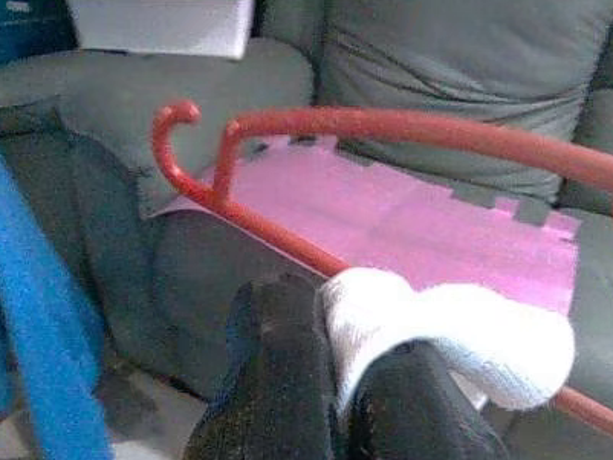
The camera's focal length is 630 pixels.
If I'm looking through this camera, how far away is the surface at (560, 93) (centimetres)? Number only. 113.7
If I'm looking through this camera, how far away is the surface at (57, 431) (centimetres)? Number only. 76.0
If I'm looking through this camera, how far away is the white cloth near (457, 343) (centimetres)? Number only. 7.7
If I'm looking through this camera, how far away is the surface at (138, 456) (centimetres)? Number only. 97.4
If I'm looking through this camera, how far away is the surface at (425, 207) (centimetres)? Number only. 98.3
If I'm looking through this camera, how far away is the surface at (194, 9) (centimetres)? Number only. 102.5
